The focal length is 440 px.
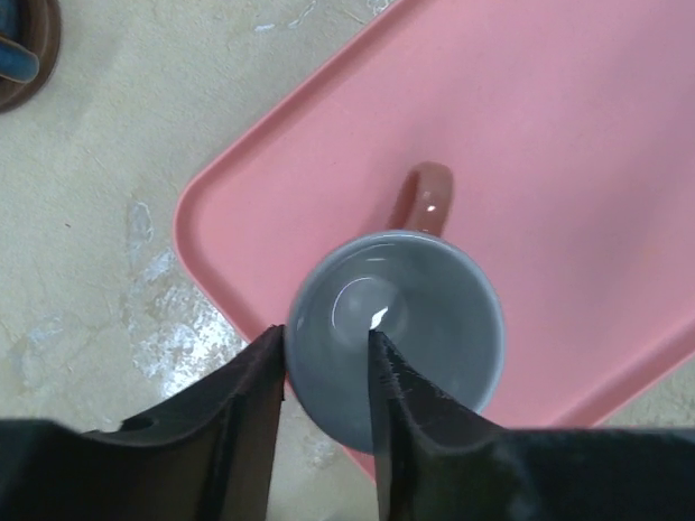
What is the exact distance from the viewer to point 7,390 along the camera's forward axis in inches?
9.25

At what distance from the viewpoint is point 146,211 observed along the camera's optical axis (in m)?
0.222

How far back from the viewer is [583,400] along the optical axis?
225 millimetres

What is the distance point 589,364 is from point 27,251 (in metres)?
0.298

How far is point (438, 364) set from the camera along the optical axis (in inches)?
6.26

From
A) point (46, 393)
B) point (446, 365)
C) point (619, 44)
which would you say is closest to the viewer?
point (446, 365)

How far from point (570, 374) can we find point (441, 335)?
0.107 m

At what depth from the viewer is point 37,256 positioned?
0.740 feet

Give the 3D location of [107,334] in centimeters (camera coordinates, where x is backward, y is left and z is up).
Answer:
(-23.0, 12.7, -3.9)

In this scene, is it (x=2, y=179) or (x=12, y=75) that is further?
(x=2, y=179)

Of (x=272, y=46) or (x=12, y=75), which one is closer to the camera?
(x=12, y=75)

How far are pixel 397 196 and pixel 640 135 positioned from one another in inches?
4.78

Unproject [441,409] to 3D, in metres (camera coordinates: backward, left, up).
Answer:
(-0.079, -0.017, -0.027)

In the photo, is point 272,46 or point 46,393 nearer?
point 272,46

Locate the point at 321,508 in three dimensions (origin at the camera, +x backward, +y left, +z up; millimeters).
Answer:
(-239, 15, -137)

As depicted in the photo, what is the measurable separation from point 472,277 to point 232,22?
0.168 meters

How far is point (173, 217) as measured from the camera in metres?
0.208

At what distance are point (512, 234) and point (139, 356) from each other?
204 mm

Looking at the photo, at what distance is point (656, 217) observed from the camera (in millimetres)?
214

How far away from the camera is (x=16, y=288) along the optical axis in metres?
0.228

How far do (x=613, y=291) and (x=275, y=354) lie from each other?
18.6 cm

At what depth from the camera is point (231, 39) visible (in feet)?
0.692

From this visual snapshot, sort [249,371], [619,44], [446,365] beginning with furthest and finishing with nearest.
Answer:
[619,44] → [446,365] → [249,371]
